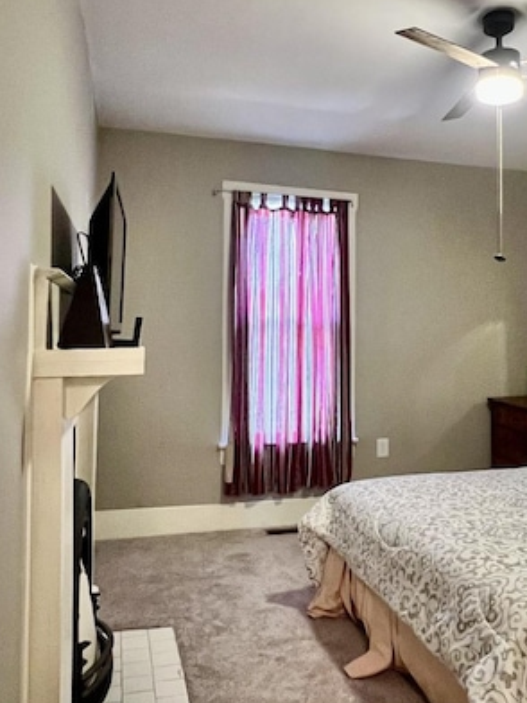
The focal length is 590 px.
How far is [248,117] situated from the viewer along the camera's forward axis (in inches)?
139

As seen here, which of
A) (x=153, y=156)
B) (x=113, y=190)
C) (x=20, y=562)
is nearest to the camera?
(x=20, y=562)

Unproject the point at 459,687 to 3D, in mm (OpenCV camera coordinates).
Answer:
(633, 1046, 1845)

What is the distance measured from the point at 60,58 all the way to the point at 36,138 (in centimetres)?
54

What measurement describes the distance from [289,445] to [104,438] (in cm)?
119

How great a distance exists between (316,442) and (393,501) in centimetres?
174

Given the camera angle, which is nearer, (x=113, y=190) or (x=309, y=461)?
(x=113, y=190)

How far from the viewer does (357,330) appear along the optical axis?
166 inches

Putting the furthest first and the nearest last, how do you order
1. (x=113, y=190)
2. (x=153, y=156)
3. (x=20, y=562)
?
(x=153, y=156) → (x=113, y=190) → (x=20, y=562)

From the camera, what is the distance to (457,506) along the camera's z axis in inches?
87.8

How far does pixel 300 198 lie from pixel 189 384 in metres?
1.48

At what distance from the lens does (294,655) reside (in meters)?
2.47

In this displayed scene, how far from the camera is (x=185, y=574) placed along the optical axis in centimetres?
335

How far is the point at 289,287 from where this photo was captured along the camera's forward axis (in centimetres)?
401

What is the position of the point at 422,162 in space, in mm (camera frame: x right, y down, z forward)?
(1238, -1458, 4266)

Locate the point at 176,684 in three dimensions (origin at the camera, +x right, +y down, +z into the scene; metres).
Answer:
(-0.29, 1.21, 2.31)

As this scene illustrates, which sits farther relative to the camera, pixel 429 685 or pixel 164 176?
pixel 164 176

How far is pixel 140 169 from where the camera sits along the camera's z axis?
3905 millimetres

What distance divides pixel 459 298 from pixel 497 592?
10.3 ft

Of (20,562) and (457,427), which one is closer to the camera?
(20,562)

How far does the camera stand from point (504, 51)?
2.14 metres

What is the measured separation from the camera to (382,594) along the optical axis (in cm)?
217

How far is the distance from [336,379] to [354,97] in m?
1.87
